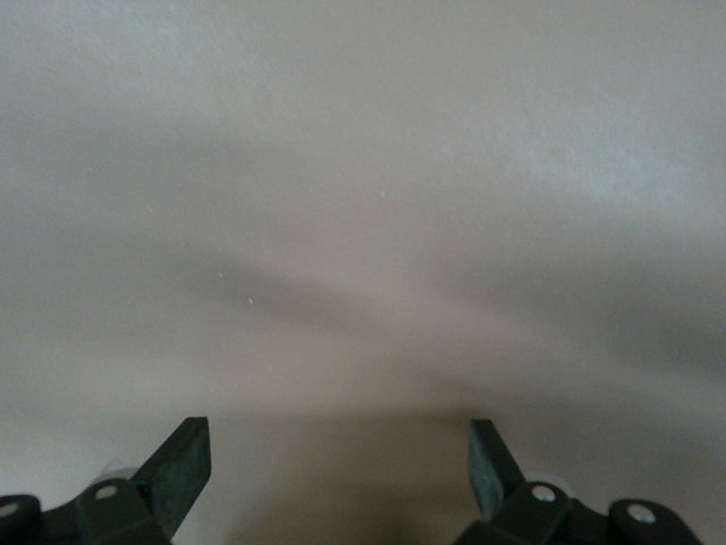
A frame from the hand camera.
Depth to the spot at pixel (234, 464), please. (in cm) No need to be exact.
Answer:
32 cm
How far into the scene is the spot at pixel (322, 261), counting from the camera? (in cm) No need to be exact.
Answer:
28 cm
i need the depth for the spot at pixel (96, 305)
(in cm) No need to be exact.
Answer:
29 cm
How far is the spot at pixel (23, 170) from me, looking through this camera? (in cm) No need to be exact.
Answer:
27 cm
